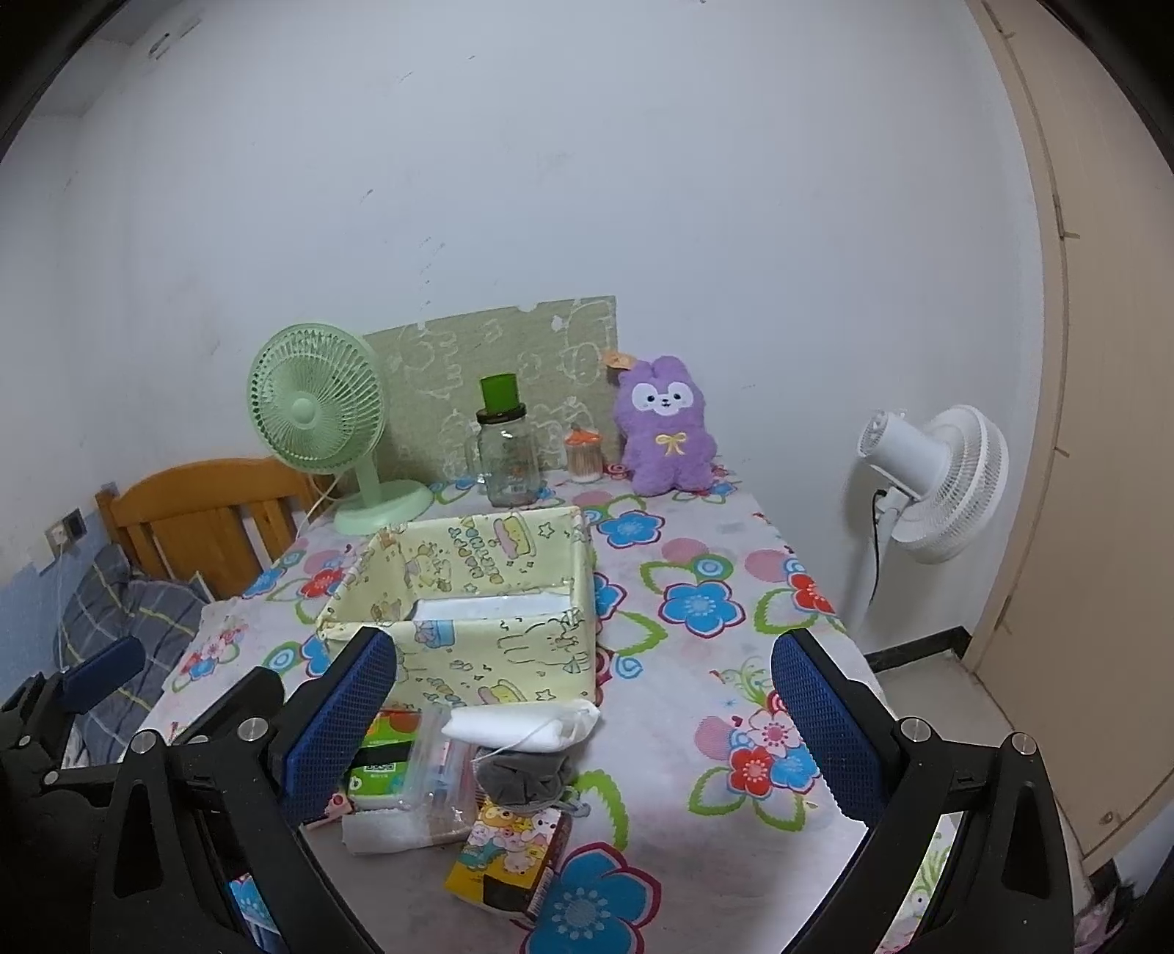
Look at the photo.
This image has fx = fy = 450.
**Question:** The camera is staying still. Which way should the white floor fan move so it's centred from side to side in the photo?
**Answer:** left

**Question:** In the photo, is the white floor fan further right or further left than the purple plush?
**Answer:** right

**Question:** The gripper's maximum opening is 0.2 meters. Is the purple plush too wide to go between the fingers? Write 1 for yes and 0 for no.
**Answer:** 0

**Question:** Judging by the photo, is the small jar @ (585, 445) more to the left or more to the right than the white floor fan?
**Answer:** left

